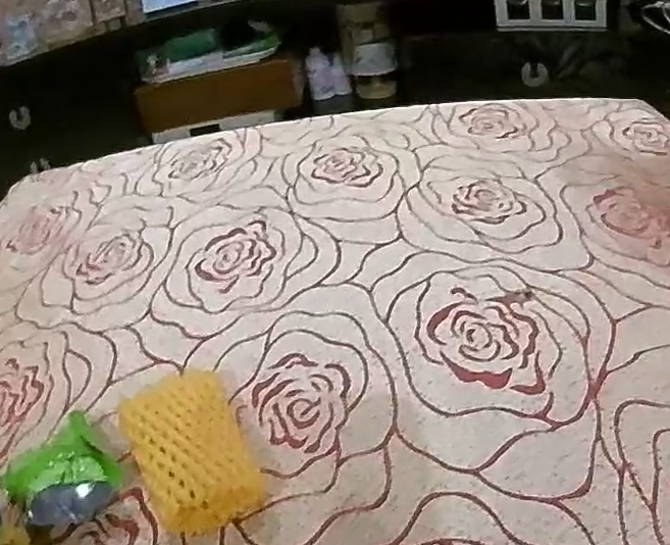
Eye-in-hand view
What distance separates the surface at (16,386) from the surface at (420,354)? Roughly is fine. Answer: 22 cm.
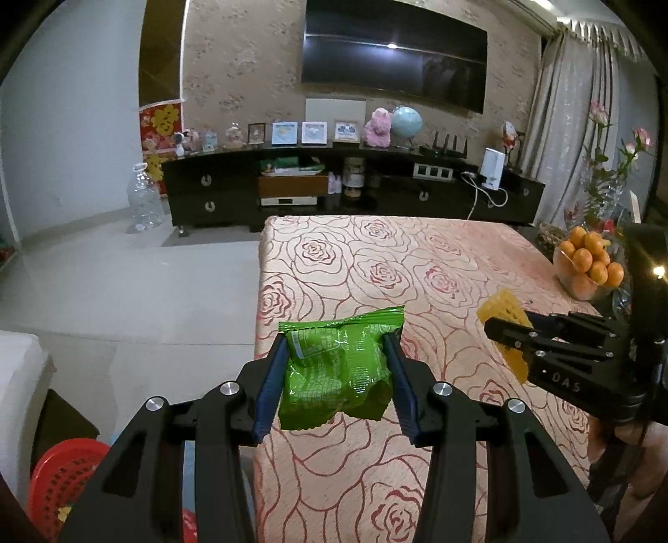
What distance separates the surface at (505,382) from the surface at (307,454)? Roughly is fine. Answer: 23 cm.
